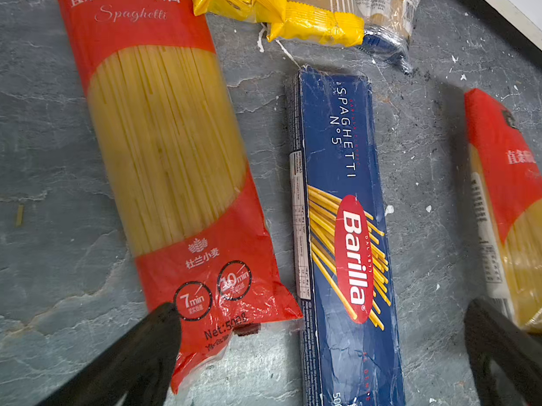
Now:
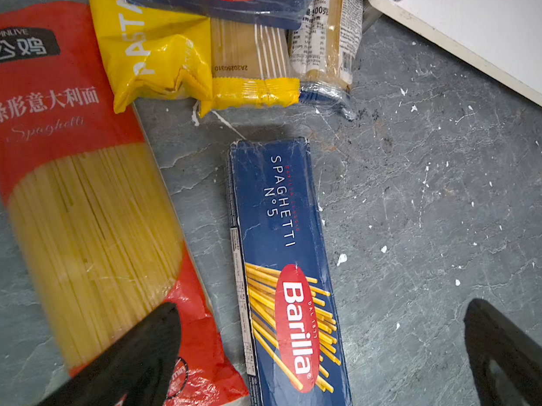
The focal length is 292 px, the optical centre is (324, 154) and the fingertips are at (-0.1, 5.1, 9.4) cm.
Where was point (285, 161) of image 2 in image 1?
[349, 95]
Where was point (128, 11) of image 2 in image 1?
out of view
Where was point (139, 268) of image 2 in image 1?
[208, 170]
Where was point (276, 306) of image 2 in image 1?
[336, 232]
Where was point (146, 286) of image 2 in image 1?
[214, 189]
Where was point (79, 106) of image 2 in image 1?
[162, 1]
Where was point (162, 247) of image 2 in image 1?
[229, 156]
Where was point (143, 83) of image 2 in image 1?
out of view
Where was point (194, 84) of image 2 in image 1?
[268, 3]
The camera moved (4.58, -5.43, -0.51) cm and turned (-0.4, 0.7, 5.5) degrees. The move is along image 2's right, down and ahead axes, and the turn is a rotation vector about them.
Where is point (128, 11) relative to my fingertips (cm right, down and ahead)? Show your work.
Match in image 1: out of view, so can't triangulate
Depth ≈ 21.4 cm
Right of the camera ≈ -14.3 cm
Down from the camera ≈ -9.8 cm
Offset = (right, down, depth) − fingertips = (-14.3, -9.8, 21.4) − (-0.1, 5.1, 9.4) = (-14.2, -14.9, 12.0) cm
Between the fingers? no
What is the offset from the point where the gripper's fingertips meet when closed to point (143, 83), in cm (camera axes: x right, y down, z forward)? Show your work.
Match in image 1: out of view, so can't triangulate
Depth ≈ 20.7 cm
Right of the camera ≈ -12.8 cm
Down from the camera ≈ -4.7 cm
Offset = (right, down, depth) − fingertips = (-12.8, -4.7, 20.7) − (-0.1, 5.1, 9.4) = (-12.7, -9.8, 11.3) cm
Between the fingers? no
